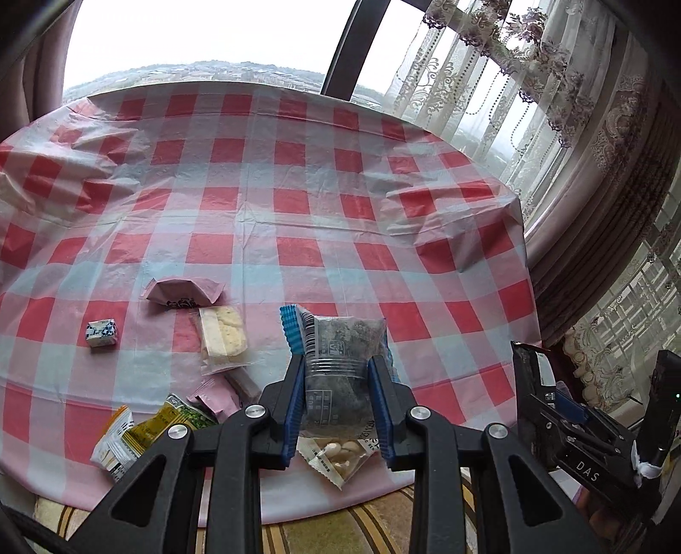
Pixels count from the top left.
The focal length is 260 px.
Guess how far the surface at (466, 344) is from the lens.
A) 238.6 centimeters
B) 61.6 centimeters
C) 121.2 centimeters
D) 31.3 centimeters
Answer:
D
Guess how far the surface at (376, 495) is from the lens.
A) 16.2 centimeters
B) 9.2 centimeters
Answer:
A
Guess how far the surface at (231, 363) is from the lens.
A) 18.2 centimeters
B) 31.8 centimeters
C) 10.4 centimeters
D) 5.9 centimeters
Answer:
A
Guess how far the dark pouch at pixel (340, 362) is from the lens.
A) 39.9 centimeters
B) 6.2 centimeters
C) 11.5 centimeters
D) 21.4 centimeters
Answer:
C
